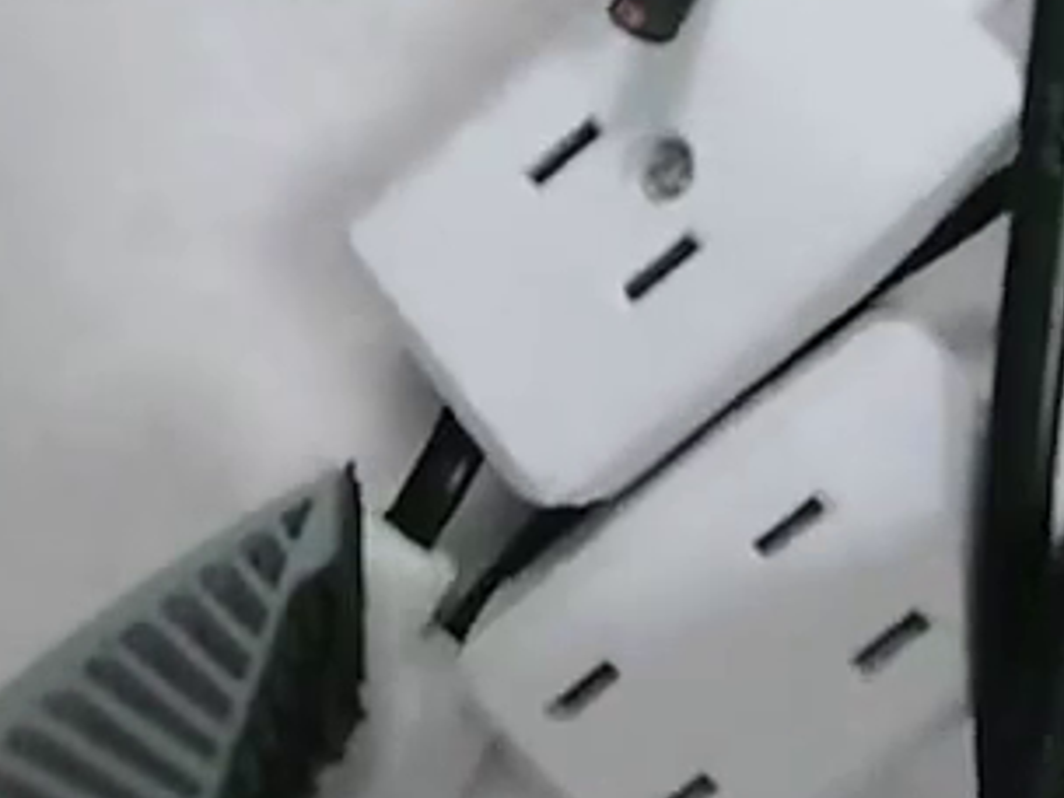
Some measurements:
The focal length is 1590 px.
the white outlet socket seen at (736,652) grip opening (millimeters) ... 30
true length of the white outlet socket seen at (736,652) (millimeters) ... 45
